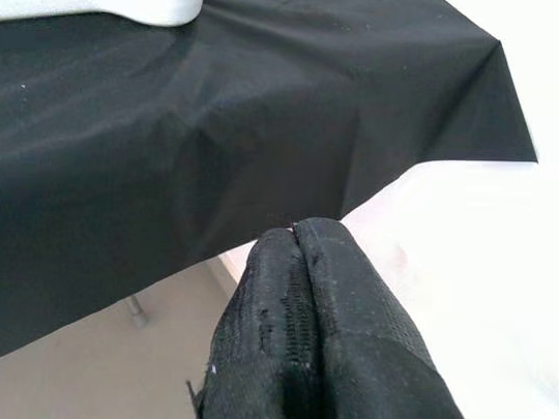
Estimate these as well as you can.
Tell me the distance from the viewpoint to the spot at pixel (248, 262). Measure in cm. A rough figure will do. Tell me briefly.
That's 8cm.
Estimate the real-world distance between the spot at pixel (68, 91) and the spot at pixel (394, 307). Measure in cm. A rough figure will do. Tell me briefly.
That's roughly 19cm.
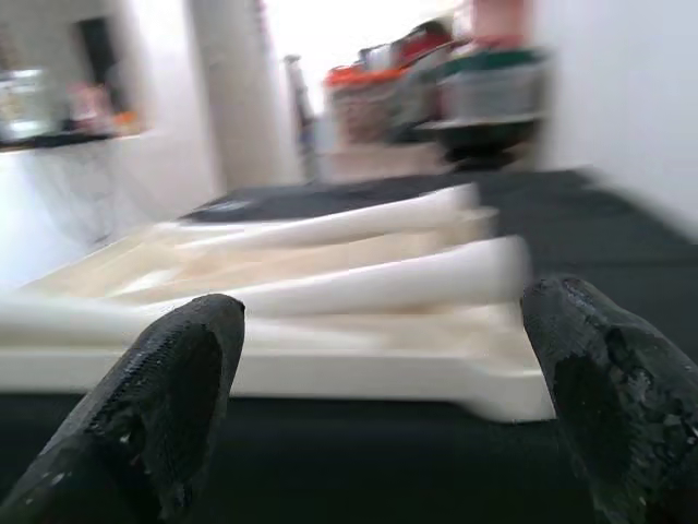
Tell me the distance from the viewpoint to the spot at pixel (601, 403). Measure in cm. A rough figure will do. Tell me briefly.
That's 7cm.
Estimate the real-world distance between the spot at pixel (292, 190) and the spot at pixel (525, 178). Measure in cm. A rough figure will do. Tell me briefly.
That's roughly 45cm.
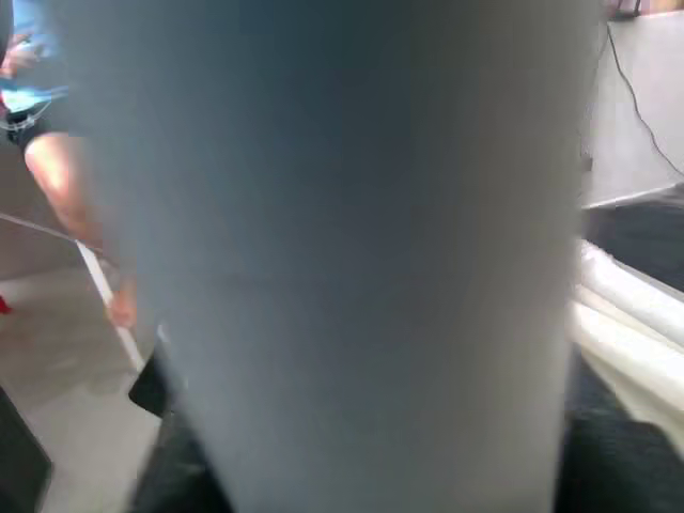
Tell me the distance from the viewpoint to the spot at pixel (409, 472). Measure in cm. A rough figure will do. Tell me briefly.
That's 6cm.
Estimate the real-world distance between the spot at pixel (200, 390) and the spot at pixel (423, 312). Measure in cm. A rough figure will do. Tell me briefly.
That's roughly 4cm.
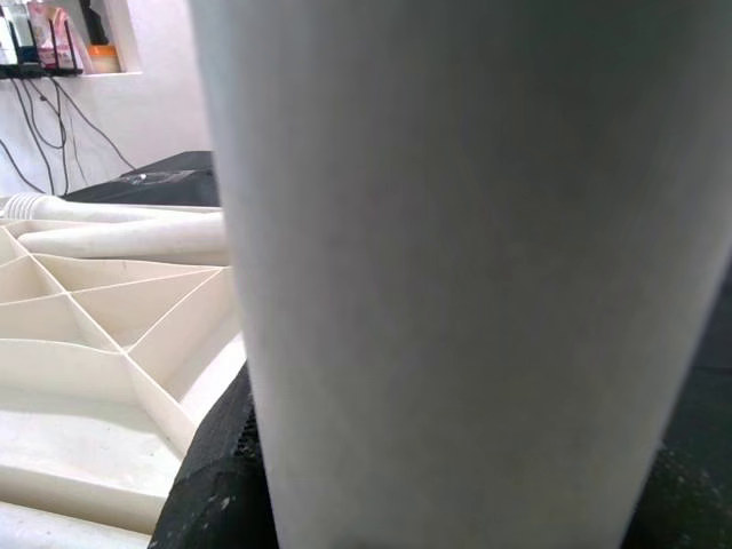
Tell me the distance from the viewpoint to the spot at pixel (271, 501). Measure in cm. A rough figure will do. Tell me briefly.
That's 6cm.
Estimate the real-world distance between the spot at pixel (271, 501) and the spot at pixel (447, 404). Measure in cm. A rough figure will do. Tell me briefly.
That's roughly 3cm.
